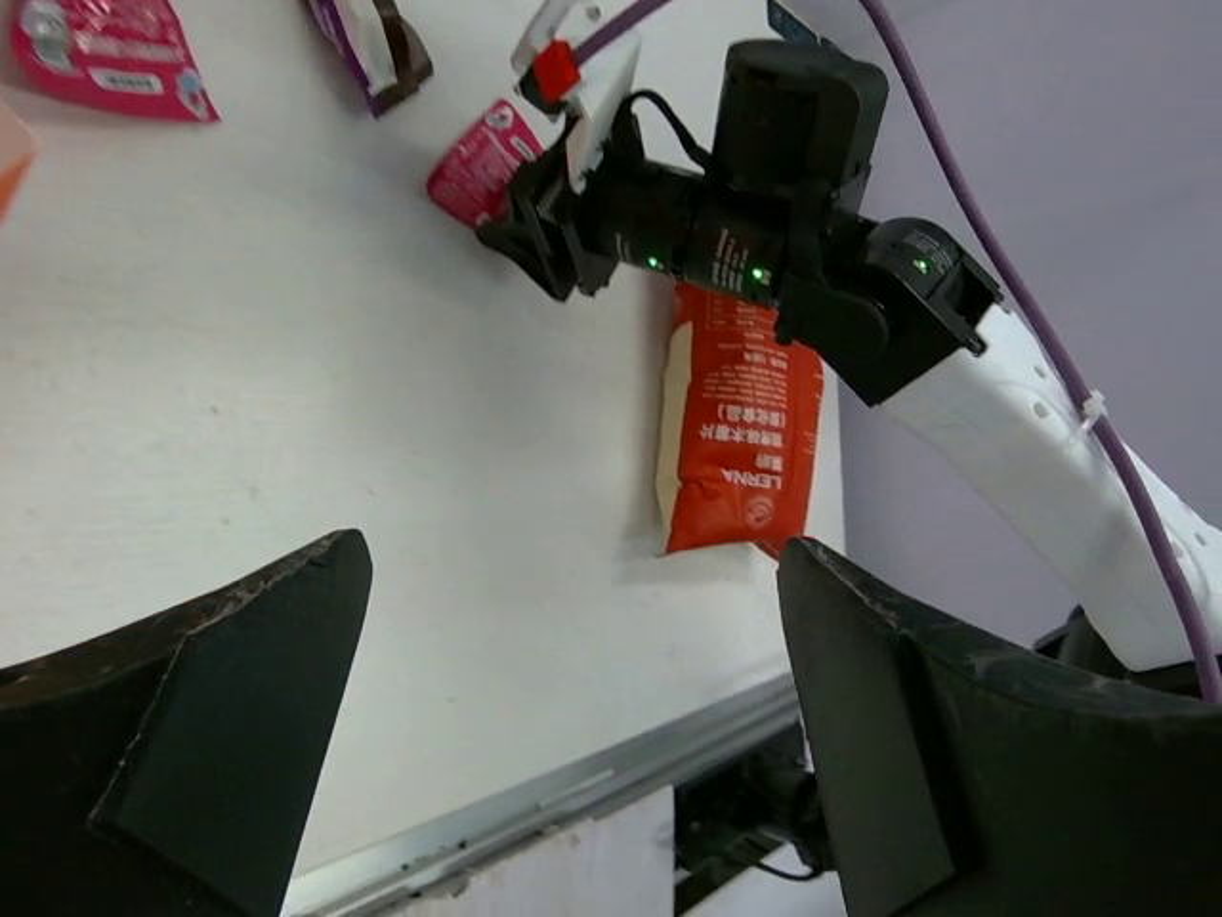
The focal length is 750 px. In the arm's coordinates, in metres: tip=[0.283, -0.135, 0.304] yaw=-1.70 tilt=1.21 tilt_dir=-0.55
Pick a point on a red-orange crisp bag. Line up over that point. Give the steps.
Red-orange crisp bag: at (745, 396)
Spot straight below the gripper: (134, 558)
Error right in the image ~ 0.373 m
Error up in the image ~ 0.125 m
Image right, in the arm's axes = (cos(yaw), sin(yaw)) = (cos(-1.70), sin(-1.70)) = (-0.129, -0.992)
Image up, in the arm's axes = (-sin(yaw), cos(yaw)) = (0.992, -0.129)
Move = error right * image right + error up * image up = 0.373 * (-0.129, -0.992) + 0.125 * (0.992, -0.129) = (0.076, -0.386) m
Target = tip + move = (0.283, -0.135) + (0.076, -0.386) = (0.359, -0.521) m
Length of the move = sqrt(0.076**2 + (-0.386)**2) = 0.393 m
Lined up already (within 0.02 m)? 0.393 >= 0.02, so no
